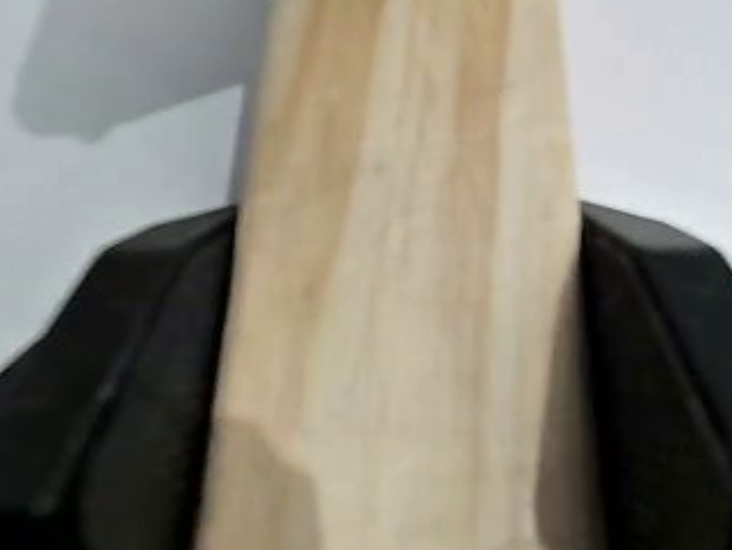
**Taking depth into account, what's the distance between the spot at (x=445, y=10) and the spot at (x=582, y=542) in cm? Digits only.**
6.8

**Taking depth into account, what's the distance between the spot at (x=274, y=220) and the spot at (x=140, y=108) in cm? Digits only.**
3.5

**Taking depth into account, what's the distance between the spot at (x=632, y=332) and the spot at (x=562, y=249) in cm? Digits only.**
1.6

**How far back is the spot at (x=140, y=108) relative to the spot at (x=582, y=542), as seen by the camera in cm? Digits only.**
3.0

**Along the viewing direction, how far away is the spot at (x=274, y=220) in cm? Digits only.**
8.3

